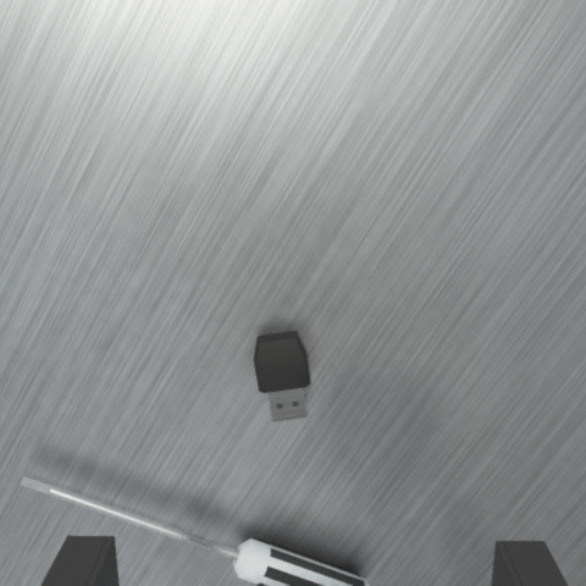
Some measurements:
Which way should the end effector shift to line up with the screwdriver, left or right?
left
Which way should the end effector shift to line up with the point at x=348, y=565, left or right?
right
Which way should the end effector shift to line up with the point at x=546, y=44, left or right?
right
